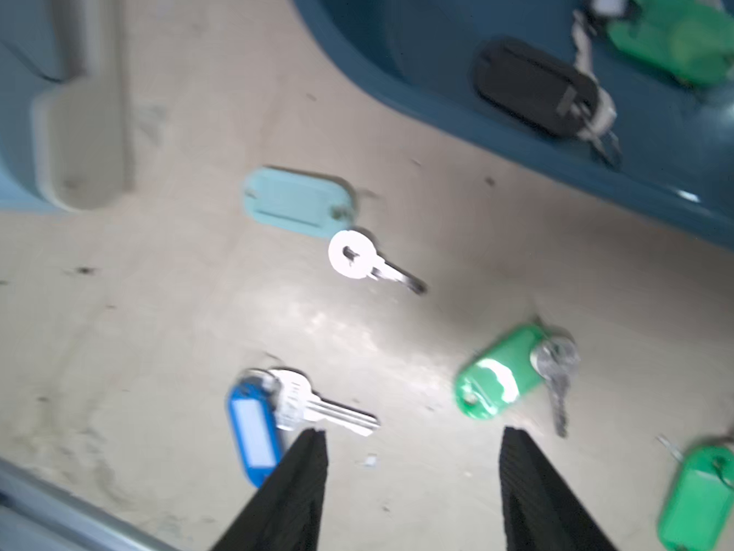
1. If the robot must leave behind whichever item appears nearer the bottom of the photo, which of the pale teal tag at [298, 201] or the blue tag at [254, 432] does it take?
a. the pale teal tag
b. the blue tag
a
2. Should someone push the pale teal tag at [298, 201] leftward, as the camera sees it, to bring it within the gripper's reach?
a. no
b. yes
a
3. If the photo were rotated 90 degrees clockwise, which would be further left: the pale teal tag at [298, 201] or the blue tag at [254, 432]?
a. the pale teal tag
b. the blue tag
b
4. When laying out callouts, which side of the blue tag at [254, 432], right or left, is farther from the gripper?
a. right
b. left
b
